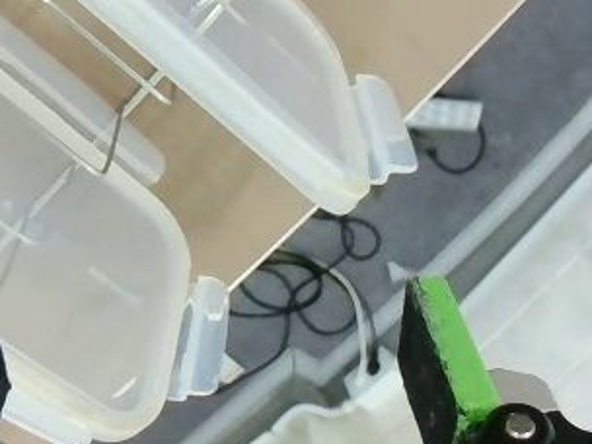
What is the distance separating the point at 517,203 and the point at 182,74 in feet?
5.21

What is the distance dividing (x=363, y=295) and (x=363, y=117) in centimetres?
163.8

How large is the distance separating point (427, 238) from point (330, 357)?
434mm

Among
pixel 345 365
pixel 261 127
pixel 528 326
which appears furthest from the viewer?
pixel 345 365

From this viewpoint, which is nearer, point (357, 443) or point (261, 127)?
point (261, 127)

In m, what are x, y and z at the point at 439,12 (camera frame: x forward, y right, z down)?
(0.351, 0.076, -0.107)

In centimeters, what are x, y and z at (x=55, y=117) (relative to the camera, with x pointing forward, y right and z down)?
(33.5, -11.9, -5.1)

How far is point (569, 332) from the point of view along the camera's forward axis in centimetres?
140.2

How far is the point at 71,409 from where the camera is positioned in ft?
0.77

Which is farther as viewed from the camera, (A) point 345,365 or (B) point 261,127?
(A) point 345,365

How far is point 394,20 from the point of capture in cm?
34.8

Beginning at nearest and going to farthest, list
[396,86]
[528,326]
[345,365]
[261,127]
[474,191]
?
[261,127] → [396,86] → [528,326] → [474,191] → [345,365]

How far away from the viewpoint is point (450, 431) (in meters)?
0.11

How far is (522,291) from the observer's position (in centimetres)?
157.1

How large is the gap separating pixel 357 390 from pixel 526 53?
928 millimetres

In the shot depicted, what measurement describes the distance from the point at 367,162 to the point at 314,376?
173.4 centimetres

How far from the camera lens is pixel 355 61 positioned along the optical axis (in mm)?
354

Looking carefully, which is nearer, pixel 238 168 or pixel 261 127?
pixel 261 127

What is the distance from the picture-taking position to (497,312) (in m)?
1.60

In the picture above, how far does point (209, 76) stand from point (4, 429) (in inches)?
14.37

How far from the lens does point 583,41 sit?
1.49 m

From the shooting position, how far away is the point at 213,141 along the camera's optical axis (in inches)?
14.24

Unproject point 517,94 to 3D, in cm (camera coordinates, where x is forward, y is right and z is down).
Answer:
(155.5, 51.1, -28.3)
